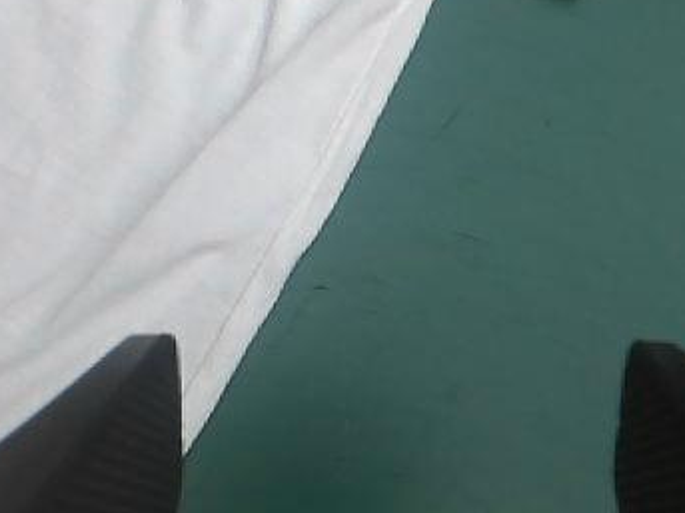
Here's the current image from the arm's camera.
Query: Checking: how far is point (380, 146) from my camera right now?
1) 17 cm
2) 36 cm
Result: 2
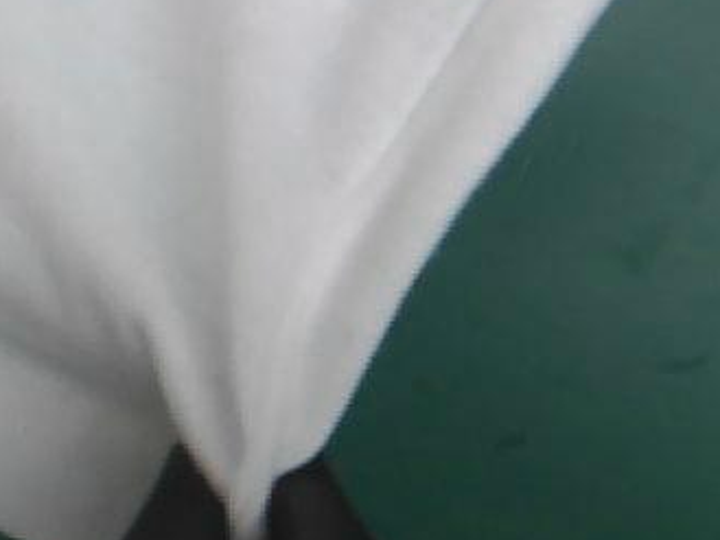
Query: Checking: how far is point (458, 243) from my camera right now?
1) 18 cm
2) 30 cm
Result: 1
